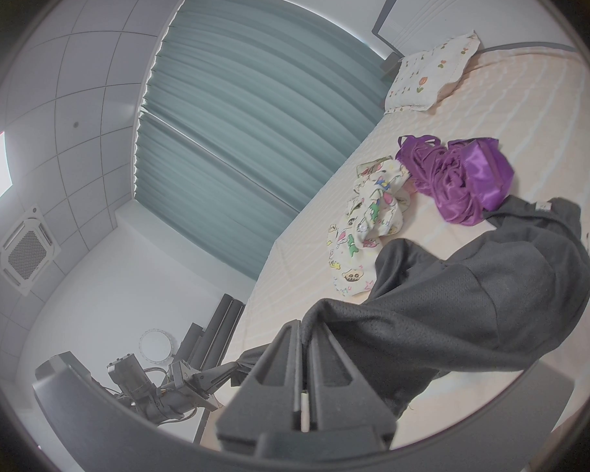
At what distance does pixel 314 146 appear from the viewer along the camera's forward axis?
147.3cm

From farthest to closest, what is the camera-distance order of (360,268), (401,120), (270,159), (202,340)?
(202,340) → (270,159) → (401,120) → (360,268)

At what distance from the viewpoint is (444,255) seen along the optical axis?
0.212 m

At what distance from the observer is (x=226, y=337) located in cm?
207.4

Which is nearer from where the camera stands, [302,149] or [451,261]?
[451,261]

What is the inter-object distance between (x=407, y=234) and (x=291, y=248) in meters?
0.801

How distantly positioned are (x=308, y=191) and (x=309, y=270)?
1.276m

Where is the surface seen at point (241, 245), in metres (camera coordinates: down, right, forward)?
(0.136, -0.797, 2.458)

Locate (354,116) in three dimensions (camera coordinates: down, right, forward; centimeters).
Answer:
(-105.4, 52.6, 123.9)

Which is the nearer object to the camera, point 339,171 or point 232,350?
point 232,350

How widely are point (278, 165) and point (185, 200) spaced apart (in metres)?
1.503

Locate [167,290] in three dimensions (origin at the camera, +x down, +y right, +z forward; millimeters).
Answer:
(857, -2016, 2196)

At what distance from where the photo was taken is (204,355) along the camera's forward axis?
1740 millimetres

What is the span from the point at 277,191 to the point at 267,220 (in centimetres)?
43.2

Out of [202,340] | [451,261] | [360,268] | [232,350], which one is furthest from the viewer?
[202,340]

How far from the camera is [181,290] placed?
2327mm

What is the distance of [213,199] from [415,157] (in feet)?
7.289

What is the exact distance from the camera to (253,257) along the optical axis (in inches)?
101.85

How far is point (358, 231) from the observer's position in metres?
0.331

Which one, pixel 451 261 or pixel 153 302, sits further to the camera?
pixel 153 302

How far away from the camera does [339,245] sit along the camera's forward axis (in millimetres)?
406

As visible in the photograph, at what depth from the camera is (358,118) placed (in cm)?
124.0

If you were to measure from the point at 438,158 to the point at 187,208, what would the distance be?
2.728m
